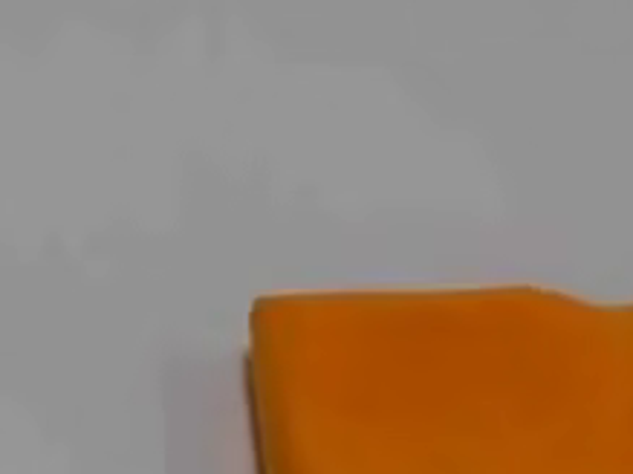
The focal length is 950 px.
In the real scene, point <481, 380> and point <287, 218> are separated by 9.4 cm, point to point.
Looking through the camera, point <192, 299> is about 29.2 cm away.
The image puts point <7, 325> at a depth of 26.6 cm.
